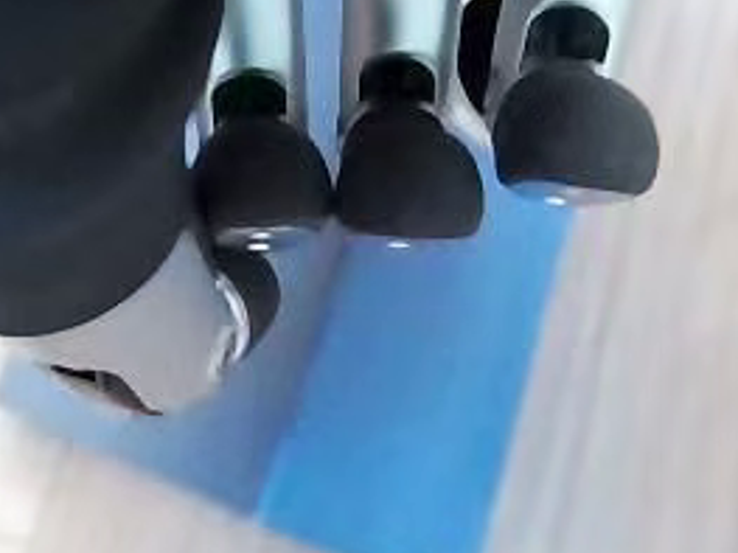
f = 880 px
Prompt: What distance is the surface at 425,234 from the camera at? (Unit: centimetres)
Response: 13.1cm.

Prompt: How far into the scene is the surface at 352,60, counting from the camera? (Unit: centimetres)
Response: 14.5cm.

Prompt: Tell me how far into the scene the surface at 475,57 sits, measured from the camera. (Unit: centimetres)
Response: 16.1cm.

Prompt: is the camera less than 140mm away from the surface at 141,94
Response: Yes.

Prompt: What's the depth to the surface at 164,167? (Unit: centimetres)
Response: 8.1cm.

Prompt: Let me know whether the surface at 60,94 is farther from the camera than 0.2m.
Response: No.

